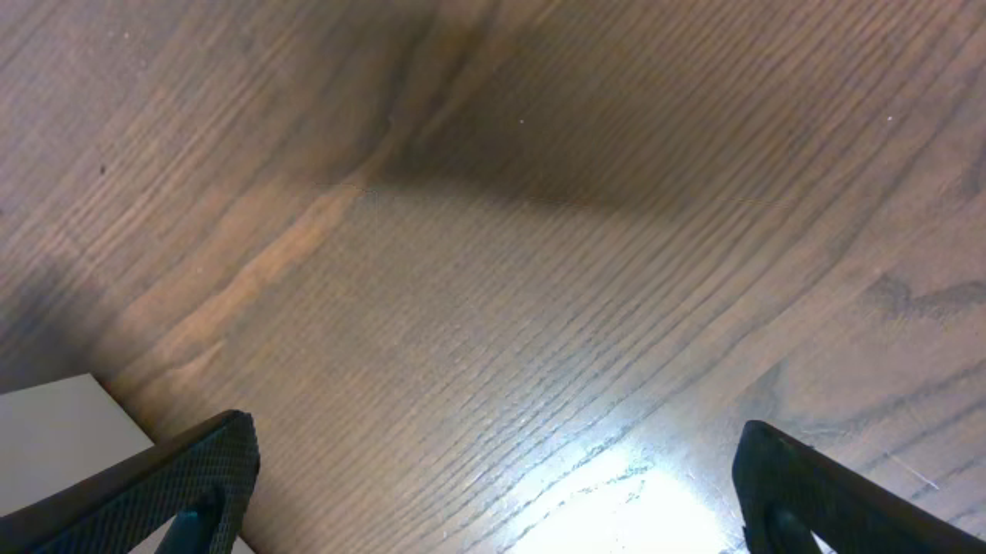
fingers to the white box located at (63,439) forward along the gripper's pointing direction: 0.103 m
the white box located at (63,439) lateral offset from jaws: 0.196 m to the left
